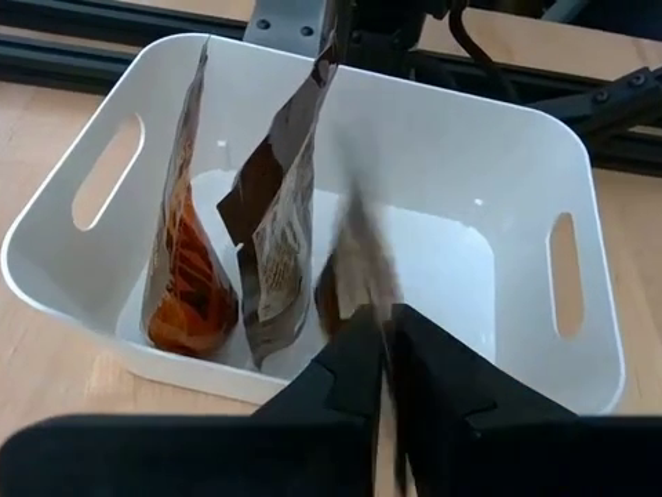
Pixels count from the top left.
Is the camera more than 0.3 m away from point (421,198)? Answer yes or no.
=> no
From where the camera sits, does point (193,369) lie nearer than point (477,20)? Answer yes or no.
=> yes
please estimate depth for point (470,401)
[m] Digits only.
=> 0.061
